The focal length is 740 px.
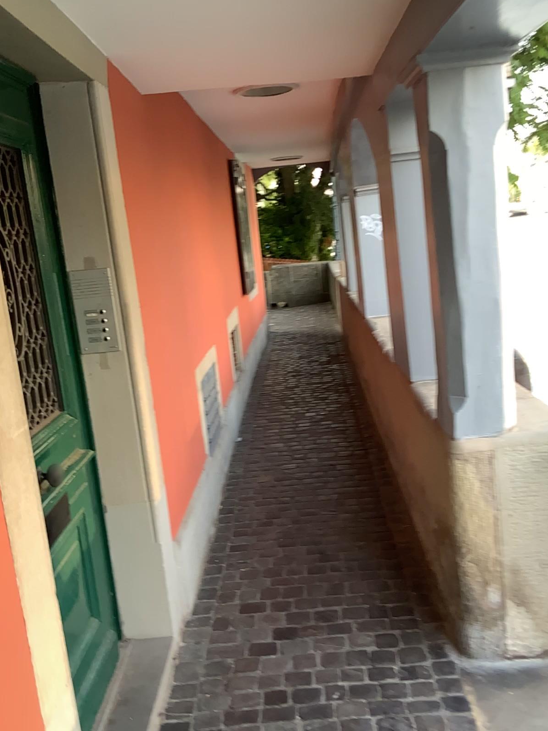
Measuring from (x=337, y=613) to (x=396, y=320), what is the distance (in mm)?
1271

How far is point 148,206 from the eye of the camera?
116 inches

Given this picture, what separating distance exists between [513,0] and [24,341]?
4.82ft

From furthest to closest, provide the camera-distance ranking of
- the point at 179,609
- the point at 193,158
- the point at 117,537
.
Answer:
the point at 193,158 > the point at 179,609 > the point at 117,537

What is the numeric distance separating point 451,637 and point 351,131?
353cm

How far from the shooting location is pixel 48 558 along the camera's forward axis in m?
1.60

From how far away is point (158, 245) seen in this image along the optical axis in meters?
3.07

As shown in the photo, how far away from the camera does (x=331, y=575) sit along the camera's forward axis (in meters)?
3.05

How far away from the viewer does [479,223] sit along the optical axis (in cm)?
217

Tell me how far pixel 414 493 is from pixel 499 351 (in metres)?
1.30

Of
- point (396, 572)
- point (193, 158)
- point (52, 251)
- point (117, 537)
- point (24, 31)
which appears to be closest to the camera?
point (24, 31)

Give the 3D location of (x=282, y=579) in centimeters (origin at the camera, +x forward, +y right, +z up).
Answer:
(305, 4, -89)

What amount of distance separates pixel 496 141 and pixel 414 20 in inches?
16.6

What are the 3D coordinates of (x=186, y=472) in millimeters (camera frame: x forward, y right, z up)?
(3462, -411, -502)

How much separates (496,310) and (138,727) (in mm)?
1643

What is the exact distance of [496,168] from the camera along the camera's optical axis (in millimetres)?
2163

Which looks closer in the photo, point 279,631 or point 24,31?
point 24,31

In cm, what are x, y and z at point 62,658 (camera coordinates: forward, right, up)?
(153, -44, -61)

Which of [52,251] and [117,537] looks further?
[117,537]

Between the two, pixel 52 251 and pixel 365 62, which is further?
pixel 365 62

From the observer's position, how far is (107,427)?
2502 mm

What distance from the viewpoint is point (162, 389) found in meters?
2.92

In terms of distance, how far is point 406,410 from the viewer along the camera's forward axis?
3.29 metres
